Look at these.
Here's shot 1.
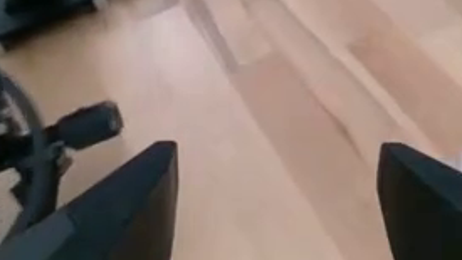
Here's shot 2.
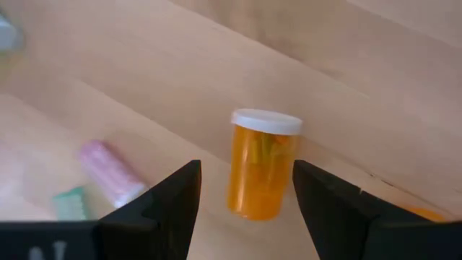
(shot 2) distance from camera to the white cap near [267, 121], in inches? Roughly 5.5 inches
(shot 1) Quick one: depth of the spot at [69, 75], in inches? Roughly 18.5 inches
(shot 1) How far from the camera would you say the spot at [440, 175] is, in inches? Roughly 3.6 inches
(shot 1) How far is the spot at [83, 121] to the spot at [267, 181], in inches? Roughly 5.2 inches
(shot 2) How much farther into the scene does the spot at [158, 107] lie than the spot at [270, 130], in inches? Roughly 2.3 inches
